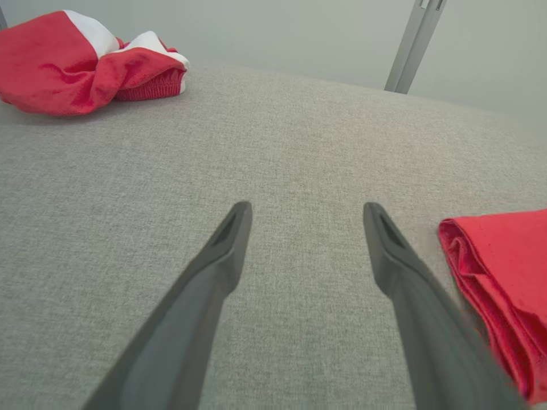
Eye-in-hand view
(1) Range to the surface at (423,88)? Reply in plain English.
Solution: I'd say 69.1 centimetres.
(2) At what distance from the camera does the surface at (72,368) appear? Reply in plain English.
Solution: It's 13.3 centimetres away.
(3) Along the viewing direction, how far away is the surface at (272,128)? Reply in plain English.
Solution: Its depth is about 26.7 centimetres.
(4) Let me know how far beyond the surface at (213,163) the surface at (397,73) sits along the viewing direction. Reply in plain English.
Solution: The surface at (397,73) is 44.1 centimetres farther back.
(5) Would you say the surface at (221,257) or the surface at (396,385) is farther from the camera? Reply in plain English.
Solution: The surface at (396,385) is further away.
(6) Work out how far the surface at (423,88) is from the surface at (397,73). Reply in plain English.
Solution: approx 8.9 centimetres
